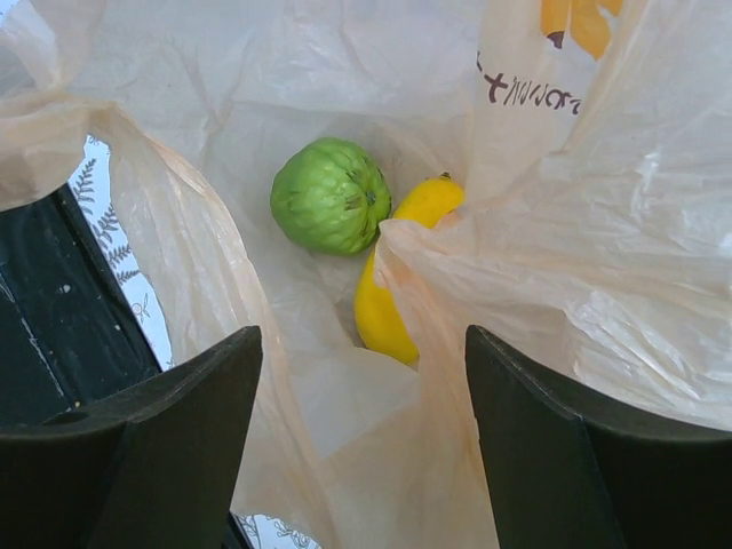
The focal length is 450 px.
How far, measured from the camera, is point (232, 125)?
33.7cm

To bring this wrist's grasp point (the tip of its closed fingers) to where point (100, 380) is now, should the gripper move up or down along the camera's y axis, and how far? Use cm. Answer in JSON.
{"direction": "down", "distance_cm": 5.7}

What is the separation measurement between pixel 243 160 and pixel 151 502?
0.294m

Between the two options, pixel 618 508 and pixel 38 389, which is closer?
pixel 618 508

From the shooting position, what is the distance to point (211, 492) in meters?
0.103

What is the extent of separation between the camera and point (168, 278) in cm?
15.9

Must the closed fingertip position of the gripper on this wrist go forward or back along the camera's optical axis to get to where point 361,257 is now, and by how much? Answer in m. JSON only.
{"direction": "forward", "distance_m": 0.157}

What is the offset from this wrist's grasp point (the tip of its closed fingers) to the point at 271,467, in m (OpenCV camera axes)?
(-0.032, 0.046, 0.006)

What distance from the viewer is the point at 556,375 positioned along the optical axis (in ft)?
0.328

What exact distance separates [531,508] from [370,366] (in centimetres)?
16.2

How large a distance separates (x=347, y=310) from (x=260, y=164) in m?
0.128

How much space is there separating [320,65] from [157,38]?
0.133m

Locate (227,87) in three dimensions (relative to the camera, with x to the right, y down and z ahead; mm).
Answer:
(-106, -146, 340)

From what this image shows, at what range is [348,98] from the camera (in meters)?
0.330

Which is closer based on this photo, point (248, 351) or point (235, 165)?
point (248, 351)

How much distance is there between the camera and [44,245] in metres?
0.348

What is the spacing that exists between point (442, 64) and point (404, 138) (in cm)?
6.1

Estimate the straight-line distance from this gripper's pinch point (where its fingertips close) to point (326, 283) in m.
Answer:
0.166

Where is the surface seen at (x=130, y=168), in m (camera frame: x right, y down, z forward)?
(-0.083, -0.039, 0.157)

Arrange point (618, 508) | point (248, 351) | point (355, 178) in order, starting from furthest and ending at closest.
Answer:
1. point (355, 178)
2. point (248, 351)
3. point (618, 508)

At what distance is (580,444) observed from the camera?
0.069 m

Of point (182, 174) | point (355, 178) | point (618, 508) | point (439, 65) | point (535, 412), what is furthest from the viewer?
point (439, 65)

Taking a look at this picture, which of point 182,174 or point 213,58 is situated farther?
point 213,58

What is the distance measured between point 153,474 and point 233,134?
304 mm

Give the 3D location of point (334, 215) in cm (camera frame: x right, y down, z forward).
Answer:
(-1.9, -3.7, 26.3)

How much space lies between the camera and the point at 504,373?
10.8 cm

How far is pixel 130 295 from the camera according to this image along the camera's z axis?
0.335m
